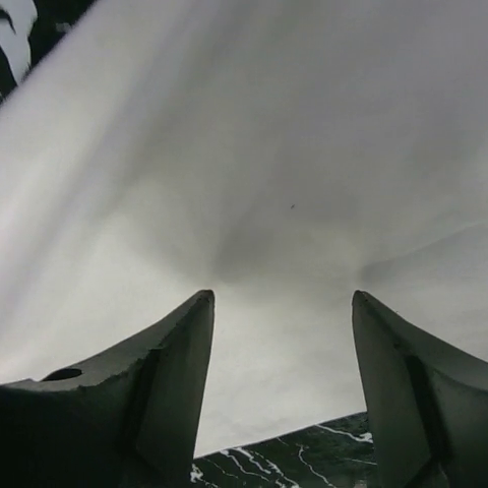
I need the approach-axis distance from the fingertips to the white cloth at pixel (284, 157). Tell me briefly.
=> Roughly 2.3 cm ahead of the tips.
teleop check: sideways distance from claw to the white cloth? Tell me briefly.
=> Probably 0.1 cm right.
